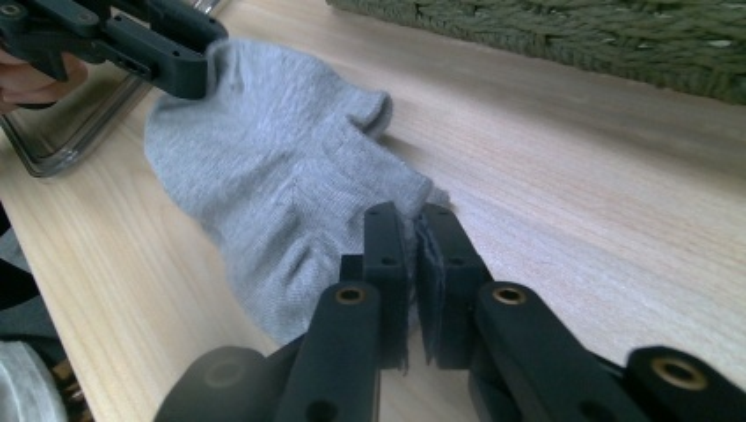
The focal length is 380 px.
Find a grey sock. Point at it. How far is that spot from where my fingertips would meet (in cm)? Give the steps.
Where the fingertips would meet: pixel (402, 231), depth: about 11.2 cm
Grey sock: pixel (273, 166), depth: about 13.2 cm
Forward = object depth - fingertip depth = 13.2 - 11.2 = 2.0 cm
Right of the fingertips: about -4.3 cm
Down from the fingertips: about -2.2 cm
Total distance = sqrt(forward^2 + right^2 + down^2) = sqrt(2.0^2 + (-4.3)^2 + (-2.2)^2) = 5.2 cm
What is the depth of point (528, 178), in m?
0.119
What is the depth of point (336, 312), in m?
0.060
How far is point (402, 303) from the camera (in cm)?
7.0
